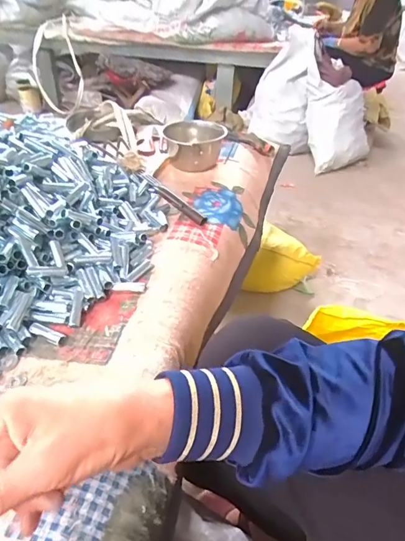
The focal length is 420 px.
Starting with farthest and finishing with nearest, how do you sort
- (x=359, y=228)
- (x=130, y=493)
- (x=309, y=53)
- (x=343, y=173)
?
(x=343, y=173) > (x=309, y=53) > (x=359, y=228) > (x=130, y=493)

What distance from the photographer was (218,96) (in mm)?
2182

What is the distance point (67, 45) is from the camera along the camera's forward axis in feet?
7.90

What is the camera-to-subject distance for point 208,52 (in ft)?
7.36

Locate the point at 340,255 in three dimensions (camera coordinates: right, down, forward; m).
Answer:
(0.529, -0.056, 1.620)

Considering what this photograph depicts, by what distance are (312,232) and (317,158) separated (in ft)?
2.15

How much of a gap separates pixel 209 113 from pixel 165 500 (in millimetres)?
2095

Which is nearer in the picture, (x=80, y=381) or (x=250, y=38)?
(x=80, y=381)

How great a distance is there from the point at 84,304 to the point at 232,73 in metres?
2.13

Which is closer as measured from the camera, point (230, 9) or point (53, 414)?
point (53, 414)

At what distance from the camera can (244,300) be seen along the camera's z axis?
135.2cm

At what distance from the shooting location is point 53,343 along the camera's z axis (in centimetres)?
43.7

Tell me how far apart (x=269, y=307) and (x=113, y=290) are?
3.039 feet

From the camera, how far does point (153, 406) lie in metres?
0.25

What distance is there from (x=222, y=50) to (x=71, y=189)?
200.3 cm

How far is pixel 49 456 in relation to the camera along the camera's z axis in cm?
22.5

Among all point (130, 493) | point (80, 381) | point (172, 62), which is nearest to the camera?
point (130, 493)

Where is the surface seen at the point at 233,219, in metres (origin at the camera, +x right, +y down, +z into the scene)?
(0.049, -0.081, 0.674)

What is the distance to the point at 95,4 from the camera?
7.650 feet

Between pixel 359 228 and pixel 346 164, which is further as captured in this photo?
pixel 346 164

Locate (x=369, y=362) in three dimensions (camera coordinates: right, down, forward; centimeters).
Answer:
(12.4, 6.8, 31.2)

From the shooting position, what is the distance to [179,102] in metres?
2.26

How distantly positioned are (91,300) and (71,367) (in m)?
0.09
